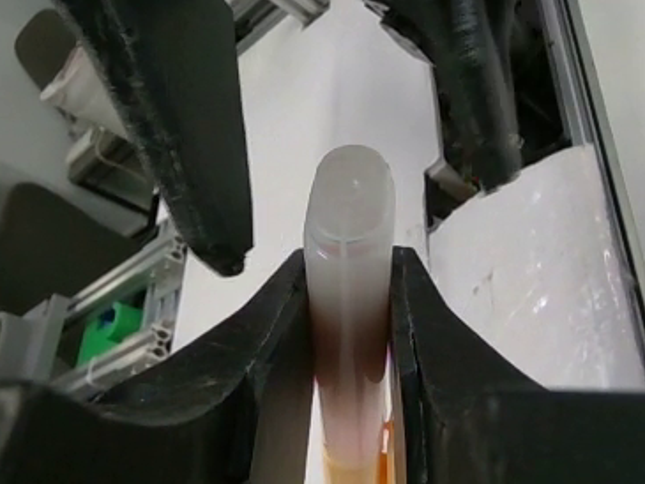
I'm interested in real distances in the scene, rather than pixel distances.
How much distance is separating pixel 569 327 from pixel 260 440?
1.189ft

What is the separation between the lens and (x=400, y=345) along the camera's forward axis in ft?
0.303

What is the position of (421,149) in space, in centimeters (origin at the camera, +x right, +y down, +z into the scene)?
(8.3, -7.8, 57.4)

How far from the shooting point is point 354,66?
706 millimetres

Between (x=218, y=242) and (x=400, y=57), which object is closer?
(x=218, y=242)

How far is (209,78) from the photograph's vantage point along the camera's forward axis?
0.122 metres

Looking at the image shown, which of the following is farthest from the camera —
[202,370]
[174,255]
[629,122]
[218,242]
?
[174,255]

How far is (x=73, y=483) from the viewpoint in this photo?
39 mm

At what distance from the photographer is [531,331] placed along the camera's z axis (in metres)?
0.423

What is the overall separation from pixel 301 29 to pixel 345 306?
774 mm

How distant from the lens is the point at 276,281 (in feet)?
0.390

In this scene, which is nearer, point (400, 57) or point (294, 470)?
point (294, 470)

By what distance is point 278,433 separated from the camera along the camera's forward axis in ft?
0.280

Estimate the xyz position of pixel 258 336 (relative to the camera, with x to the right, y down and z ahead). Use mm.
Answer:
(-8, 12, 95)

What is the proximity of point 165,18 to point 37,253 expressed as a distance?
5.634ft

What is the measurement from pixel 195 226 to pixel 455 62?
46 mm

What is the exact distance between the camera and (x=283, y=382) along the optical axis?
0.092 meters

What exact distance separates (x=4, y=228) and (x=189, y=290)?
1.060 metres

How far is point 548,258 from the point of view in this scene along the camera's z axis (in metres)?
0.432

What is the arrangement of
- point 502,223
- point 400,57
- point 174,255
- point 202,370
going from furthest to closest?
1. point 174,255
2. point 400,57
3. point 502,223
4. point 202,370

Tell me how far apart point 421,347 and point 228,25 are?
84 millimetres

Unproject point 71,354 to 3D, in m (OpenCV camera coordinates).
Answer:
(-0.340, 0.150, 0.993)

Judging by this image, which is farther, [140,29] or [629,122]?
[629,122]
